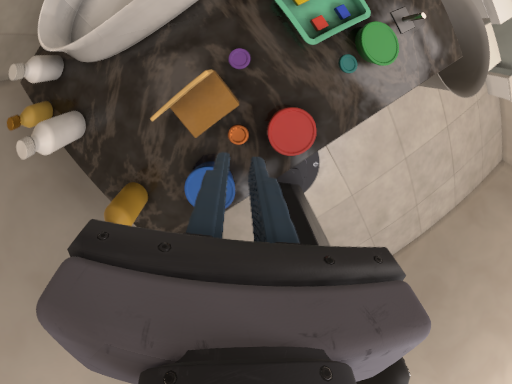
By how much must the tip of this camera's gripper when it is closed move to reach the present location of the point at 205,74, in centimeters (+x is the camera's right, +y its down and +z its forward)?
(-4.7, -12.3, 4.2)

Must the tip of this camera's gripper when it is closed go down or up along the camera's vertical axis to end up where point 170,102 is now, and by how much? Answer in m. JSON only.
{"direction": "up", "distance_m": 0.093}

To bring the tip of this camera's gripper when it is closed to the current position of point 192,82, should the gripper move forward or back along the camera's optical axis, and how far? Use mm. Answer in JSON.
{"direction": "forward", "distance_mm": 45}

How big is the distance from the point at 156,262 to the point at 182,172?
1.417 ft

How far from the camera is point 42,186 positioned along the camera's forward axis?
1.809 ft

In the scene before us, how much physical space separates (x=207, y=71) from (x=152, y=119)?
97mm

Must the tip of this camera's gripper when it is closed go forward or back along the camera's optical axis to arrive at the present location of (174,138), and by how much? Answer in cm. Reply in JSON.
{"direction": "forward", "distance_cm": 22.6}

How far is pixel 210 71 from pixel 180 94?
63 mm

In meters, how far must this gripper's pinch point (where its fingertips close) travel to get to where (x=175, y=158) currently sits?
0.296

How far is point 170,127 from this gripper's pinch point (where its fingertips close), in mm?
288

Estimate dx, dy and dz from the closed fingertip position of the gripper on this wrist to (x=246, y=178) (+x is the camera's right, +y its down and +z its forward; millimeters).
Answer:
(-5, -6, 281)

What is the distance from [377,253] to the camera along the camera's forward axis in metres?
0.084

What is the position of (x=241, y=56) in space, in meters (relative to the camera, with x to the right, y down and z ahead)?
(-0.027, -0.249, 0.359)

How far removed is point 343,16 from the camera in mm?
316

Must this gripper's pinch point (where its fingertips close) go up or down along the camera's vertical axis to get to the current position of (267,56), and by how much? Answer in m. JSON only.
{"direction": "up", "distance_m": 0.232}

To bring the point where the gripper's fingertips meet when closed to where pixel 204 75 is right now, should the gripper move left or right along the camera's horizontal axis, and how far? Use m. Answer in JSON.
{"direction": "left", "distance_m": 0.049}

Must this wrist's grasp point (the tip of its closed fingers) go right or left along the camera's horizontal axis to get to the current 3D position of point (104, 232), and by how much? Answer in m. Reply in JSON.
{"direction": "left", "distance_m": 0.039}

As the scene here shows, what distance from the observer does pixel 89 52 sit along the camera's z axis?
0.275 m

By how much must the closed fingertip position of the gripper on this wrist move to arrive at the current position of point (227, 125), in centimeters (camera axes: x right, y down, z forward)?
(-4.1, -10.9, 22.3)

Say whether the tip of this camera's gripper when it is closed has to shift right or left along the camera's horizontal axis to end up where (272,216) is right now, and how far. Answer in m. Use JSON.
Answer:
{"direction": "right", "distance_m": 0.024}
